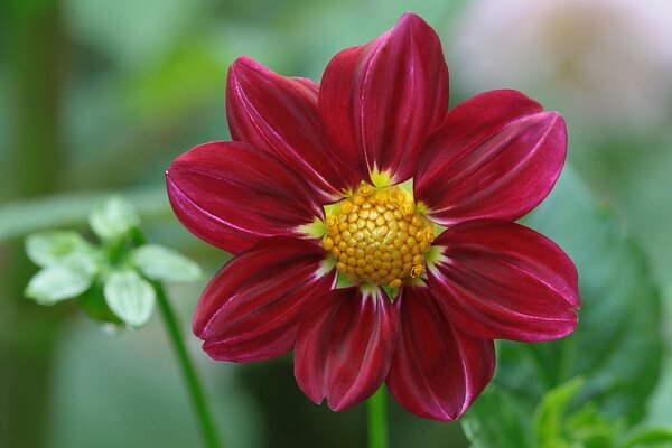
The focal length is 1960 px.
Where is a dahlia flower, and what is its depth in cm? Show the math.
Pixel: (379, 225)
Opposite edges: (177, 158), (577, 299)
Size in the image = √((577 − 177)² + (299 − 158)²) = 424 px
True size ≈ 7.6 cm
Distance from the camera = focal length × true size / size in the image = 1960 × 7.6 / 424 = 35.1 cm
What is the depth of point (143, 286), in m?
0.380
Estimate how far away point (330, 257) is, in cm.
36.5
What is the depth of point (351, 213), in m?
0.366
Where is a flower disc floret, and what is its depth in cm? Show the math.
Pixel: (379, 236)
Opposite edges: (326, 217), (425, 253)
Size in the image = √((425 − 326)² + (253 − 217)²) = 105 px
True size ≈ 1.9 cm
Distance from the camera = focal length × true size / size in the image = 1960 × 1.9 / 105 = 35.5 cm
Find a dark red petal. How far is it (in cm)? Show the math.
Pixel: (386, 99)
Opposite edges: (355, 166), (420, 18)
Size in the image = √((420 − 355)² + (166 − 18)²) = 162 px
True size ≈ 2.8 cm
Distance from the camera = focal length × true size / size in the image = 1960 × 2.8 / 162 = 33.9 cm
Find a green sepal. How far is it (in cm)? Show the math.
Pixel: (63, 279)
Opposite edges: (26, 296), (95, 263)
Size in the image = √((95 − 26)² + (296 − 263)²) = 76 px
True size ≈ 1.5 cm
Distance from the camera = focal length × true size / size in the image = 1960 × 1.5 / 76 = 38.7 cm
